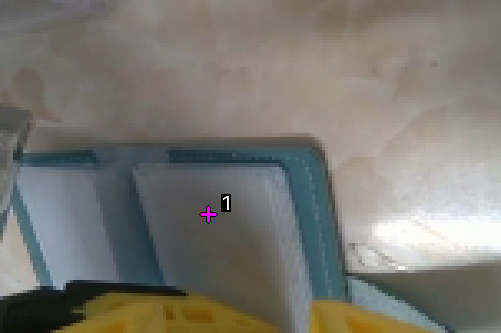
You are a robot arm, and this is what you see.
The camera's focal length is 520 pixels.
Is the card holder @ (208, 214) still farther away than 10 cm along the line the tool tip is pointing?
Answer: Nope.
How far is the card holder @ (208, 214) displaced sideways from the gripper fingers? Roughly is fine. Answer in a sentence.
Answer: It's 1 cm left.
